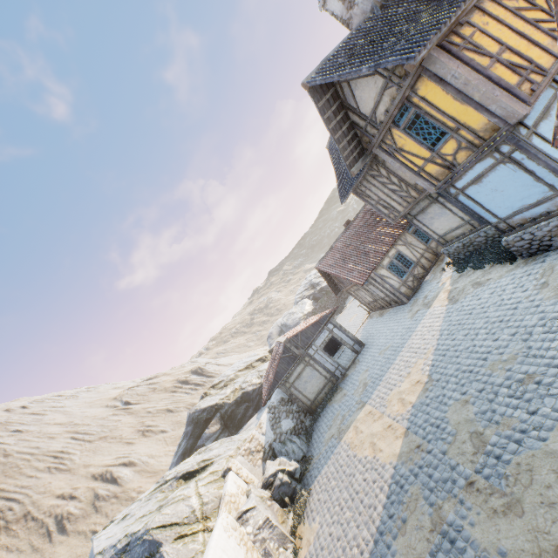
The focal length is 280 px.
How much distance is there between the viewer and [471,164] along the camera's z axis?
9.01m

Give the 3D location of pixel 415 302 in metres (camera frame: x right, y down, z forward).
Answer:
(8.12, 1.38, 16.61)

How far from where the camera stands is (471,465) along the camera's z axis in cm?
660

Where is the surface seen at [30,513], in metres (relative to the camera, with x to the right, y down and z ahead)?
(-32.09, 30.18, 35.97)

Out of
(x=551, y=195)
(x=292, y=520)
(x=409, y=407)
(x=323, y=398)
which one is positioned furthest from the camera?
(x=323, y=398)

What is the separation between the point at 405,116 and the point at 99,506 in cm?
4865

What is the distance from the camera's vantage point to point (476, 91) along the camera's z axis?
748 centimetres

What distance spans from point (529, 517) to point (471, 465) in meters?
1.63

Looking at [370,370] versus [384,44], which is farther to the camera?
[370,370]

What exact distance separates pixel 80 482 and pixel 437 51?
56231 millimetres

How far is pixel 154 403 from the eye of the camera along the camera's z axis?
54969 millimetres

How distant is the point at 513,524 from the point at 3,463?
225 ft

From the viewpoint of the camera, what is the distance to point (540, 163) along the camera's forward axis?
25.4ft

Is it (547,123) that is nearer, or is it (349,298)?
(547,123)

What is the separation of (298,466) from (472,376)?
32.1ft

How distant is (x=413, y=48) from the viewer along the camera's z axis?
7055 millimetres

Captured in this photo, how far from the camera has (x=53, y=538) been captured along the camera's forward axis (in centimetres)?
3203

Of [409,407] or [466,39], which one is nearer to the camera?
[466,39]

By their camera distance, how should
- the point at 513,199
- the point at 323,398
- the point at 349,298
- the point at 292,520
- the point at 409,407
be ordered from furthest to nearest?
1. the point at 349,298
2. the point at 323,398
3. the point at 292,520
4. the point at 409,407
5. the point at 513,199

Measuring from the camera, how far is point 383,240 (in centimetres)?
1875

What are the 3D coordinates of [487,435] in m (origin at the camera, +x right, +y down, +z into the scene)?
(5.06, 3.79, 6.76)

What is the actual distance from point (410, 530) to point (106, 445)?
177 ft

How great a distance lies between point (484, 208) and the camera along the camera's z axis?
32.8 feet
